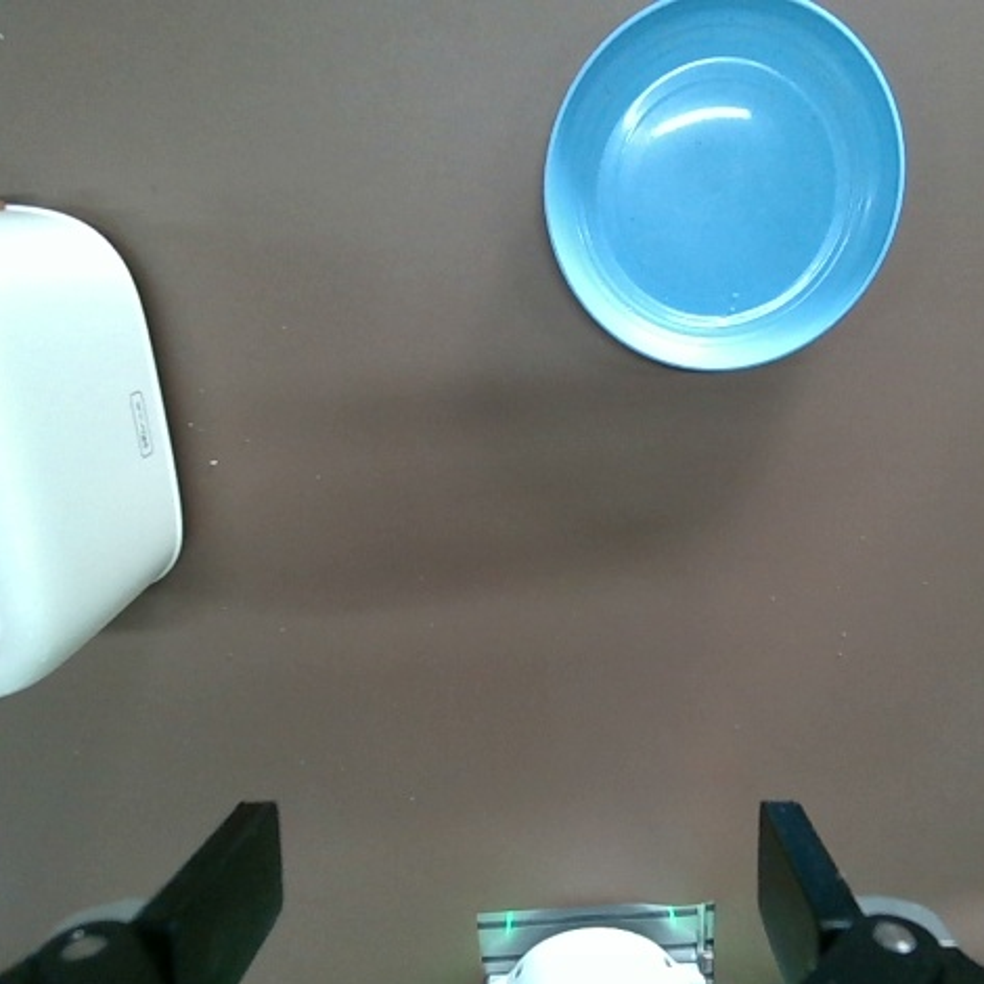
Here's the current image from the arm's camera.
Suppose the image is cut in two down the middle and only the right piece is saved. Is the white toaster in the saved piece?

no

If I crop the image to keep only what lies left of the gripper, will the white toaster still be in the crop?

yes

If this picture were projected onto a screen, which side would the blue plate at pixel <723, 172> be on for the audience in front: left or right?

right

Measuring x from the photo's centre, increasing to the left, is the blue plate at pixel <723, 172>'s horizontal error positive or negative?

negative

